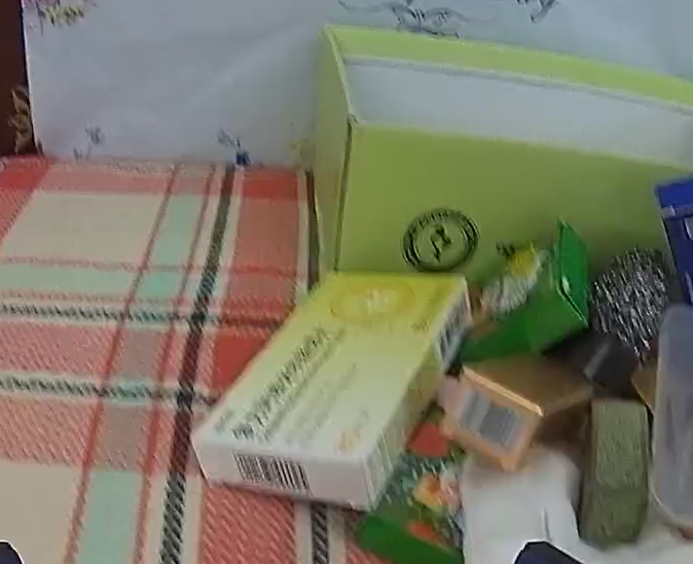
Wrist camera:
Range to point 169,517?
24.4 cm
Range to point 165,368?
30.4 cm
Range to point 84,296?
33.8 cm
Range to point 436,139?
32.0 cm
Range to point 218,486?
25.9 cm
